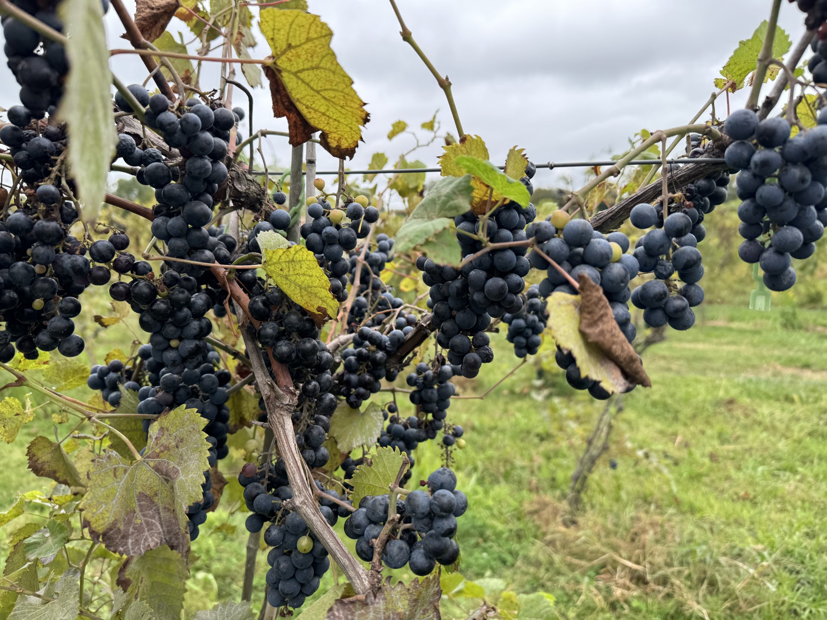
the grape stem near (x=293, y=460), width
I need it in metres. Just the number. -> 0.011
the green grape leaf near (x=149, y=488), width
I need it in metres. Just the number. -> 0.077
the grape cluster near (x=288, y=533), width
I need it in metres. Just the number. -> 0.065
